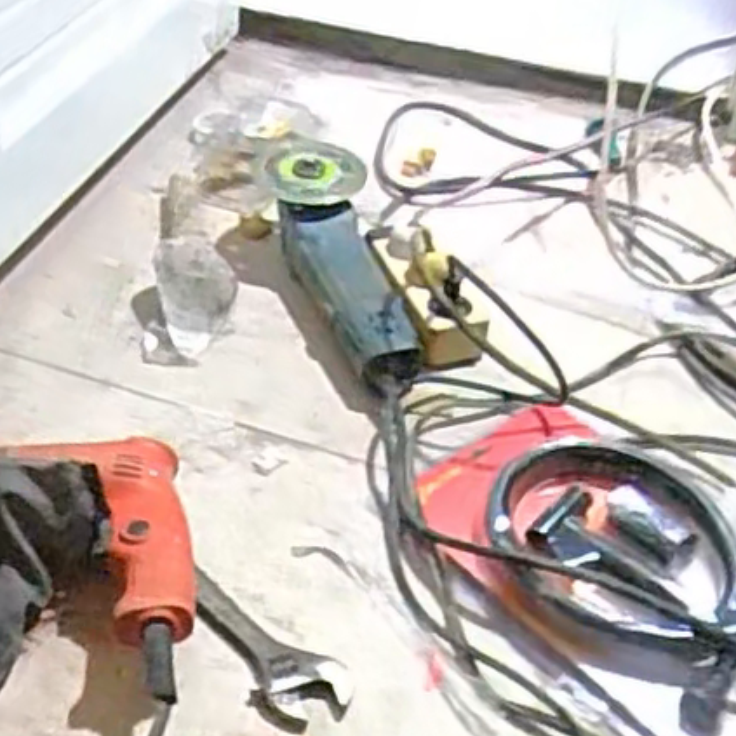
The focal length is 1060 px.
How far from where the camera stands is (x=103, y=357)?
874 mm

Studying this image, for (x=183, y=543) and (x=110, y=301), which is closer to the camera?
(x=183, y=543)

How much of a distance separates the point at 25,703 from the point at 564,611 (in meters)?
0.34

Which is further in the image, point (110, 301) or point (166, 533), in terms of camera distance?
point (110, 301)

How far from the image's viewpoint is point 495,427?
82.5cm

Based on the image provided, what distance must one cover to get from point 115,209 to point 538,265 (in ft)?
1.33

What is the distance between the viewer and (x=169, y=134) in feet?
3.74

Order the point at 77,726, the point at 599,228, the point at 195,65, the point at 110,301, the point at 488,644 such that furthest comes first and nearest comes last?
the point at 195,65, the point at 599,228, the point at 110,301, the point at 488,644, the point at 77,726

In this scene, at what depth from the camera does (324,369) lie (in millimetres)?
880

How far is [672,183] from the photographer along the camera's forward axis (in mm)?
1136

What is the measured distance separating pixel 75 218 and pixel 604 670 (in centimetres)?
64.2

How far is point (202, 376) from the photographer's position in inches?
33.74

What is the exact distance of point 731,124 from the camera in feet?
4.03

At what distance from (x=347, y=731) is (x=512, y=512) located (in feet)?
0.62

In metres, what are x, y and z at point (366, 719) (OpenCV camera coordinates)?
(-0.001, 0.212, 0.636)

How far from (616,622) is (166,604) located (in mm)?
278

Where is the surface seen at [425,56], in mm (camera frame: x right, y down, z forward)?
(69, -380, 1313)

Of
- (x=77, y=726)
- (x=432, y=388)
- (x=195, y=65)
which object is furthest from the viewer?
(x=195, y=65)

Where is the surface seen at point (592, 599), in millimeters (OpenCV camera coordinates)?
(141, 146, 675)

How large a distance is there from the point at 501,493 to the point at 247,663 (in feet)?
0.70

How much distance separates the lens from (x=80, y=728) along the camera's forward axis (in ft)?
2.00

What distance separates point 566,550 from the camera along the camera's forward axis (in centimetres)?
69.8

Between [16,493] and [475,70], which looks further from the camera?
[475,70]
